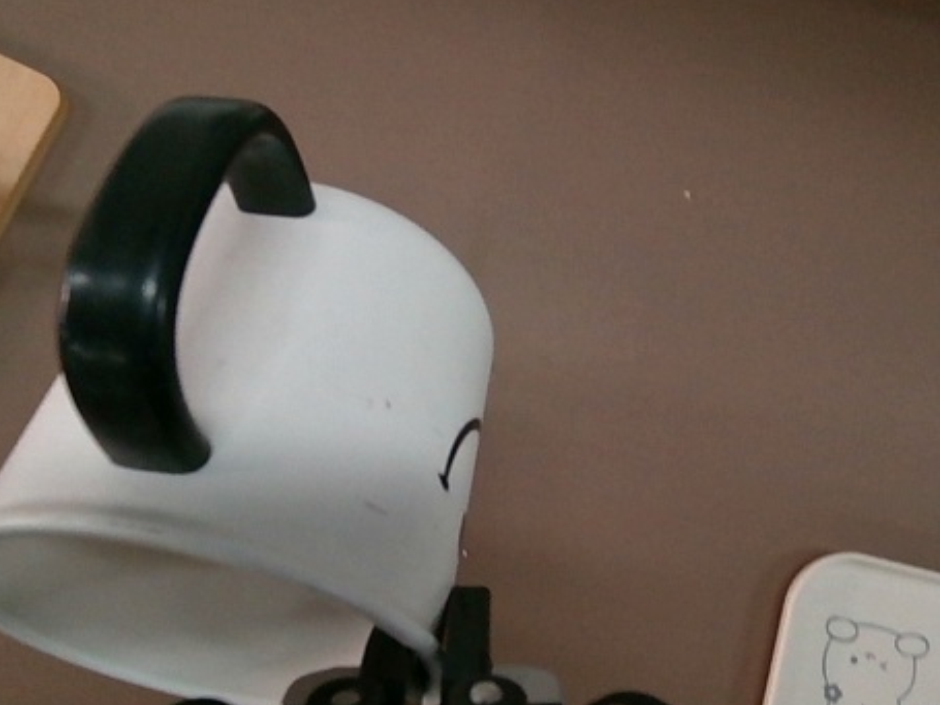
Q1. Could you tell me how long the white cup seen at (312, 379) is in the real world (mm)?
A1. 113 millimetres

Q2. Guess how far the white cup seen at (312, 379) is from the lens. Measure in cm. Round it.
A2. 13 centimetres

